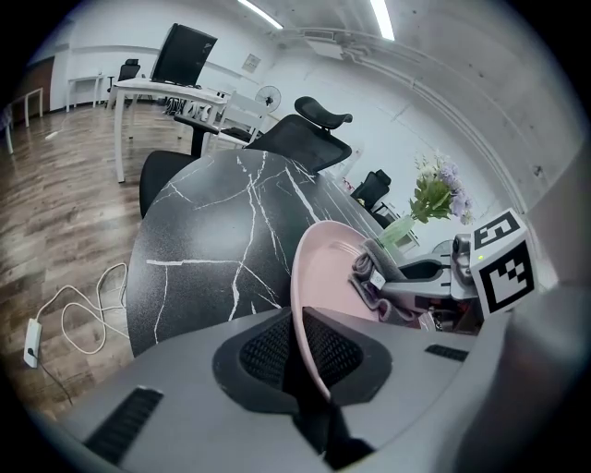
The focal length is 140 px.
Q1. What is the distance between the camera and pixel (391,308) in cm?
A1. About 14.5cm from the camera.

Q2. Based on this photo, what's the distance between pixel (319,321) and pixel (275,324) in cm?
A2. Straight line: 2.9cm.

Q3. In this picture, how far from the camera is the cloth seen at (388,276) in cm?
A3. Roughly 16.3cm.

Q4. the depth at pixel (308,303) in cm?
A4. Estimated at 12.8cm.

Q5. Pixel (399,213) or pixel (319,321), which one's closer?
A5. Pixel (319,321) is the nearer one.

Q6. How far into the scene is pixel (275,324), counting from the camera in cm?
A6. Approximately 8.0cm.

